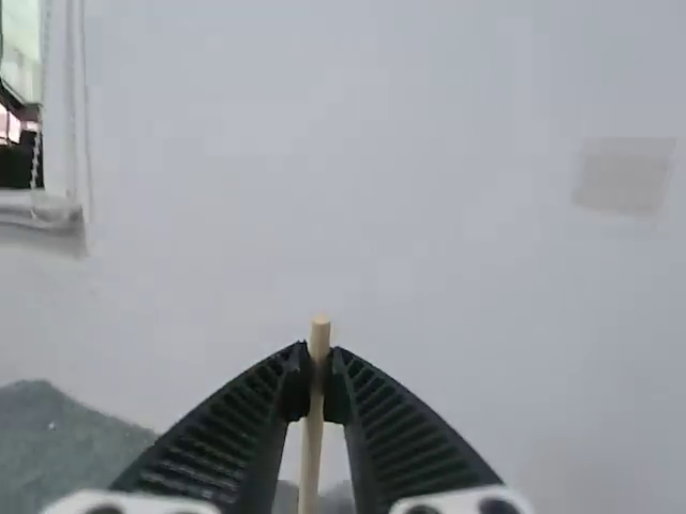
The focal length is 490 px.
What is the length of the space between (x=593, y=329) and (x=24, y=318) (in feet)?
2.316

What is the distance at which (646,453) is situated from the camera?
374 mm

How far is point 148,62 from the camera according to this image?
516 millimetres

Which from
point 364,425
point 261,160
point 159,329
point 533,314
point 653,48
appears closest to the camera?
point 364,425

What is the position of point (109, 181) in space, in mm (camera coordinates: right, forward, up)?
(-265, 568, 81)

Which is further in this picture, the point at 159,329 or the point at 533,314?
the point at 159,329

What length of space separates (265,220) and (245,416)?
40.2 cm

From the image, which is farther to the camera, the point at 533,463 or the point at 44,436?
the point at 44,436

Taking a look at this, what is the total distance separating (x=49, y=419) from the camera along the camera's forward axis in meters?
0.585

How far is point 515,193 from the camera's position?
0.381m

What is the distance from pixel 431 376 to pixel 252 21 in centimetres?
36.8

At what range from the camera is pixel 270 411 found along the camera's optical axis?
99mm

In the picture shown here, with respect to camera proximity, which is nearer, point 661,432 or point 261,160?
point 661,432

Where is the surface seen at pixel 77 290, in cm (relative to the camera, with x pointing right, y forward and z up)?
(-33.3, 62.5, -5.0)

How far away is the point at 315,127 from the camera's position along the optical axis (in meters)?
0.449

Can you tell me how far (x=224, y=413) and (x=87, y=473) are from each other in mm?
508

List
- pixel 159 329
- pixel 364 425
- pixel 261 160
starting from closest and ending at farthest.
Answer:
pixel 364 425, pixel 261 160, pixel 159 329

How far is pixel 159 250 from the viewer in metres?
0.556

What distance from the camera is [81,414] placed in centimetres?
59.4

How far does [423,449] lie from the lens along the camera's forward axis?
89mm

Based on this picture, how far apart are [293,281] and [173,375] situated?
21.4 centimetres

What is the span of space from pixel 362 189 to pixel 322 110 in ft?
0.265

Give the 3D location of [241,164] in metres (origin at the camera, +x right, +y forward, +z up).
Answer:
(-0.097, 0.491, 0.088)
